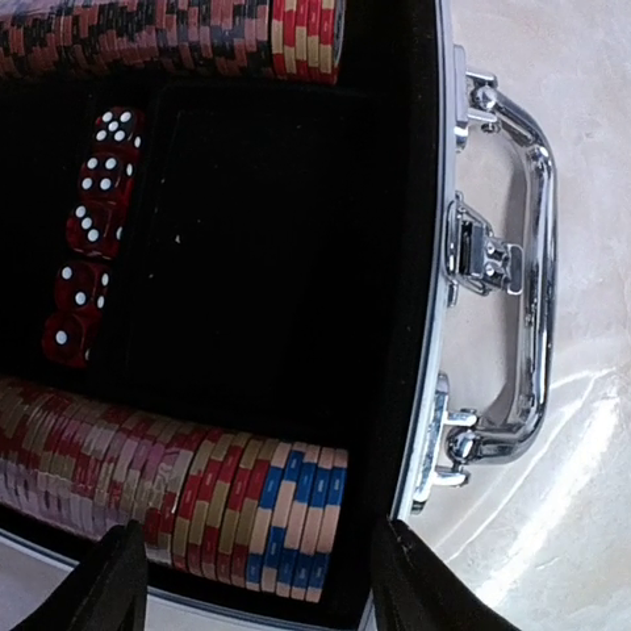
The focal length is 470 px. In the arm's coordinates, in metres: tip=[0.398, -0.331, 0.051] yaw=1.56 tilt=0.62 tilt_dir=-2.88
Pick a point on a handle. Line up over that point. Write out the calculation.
Handle: pixel (493, 441)
Spot straight below the gripper: (257, 546)
Gap right in the picture ~ 0.059 m
Gap up in the picture ~ 0.019 m
Picture right, in the arm's axes = (cos(yaw), sin(yaw)) = (cos(1.56), sin(1.56)) = (0.011, 1.000)
Picture up, in the arm's axes = (-sin(yaw), cos(yaw)) = (-1.000, 0.011)
Move = gap right * picture right + gap up * picture up = 0.059 * (0.011, 1.000) + 0.019 * (-1.000, 0.011) = (-0.018, 0.059) m
New position = tip + move = (0.398, -0.331) + (-0.018, 0.059) = (0.380, -0.272) m
Distance to move = sqrt((-0.018)**2 + 0.059**2) = 0.062 m
Lined up before moving (within 0.02 m)? 0.062 >= 0.02, so no
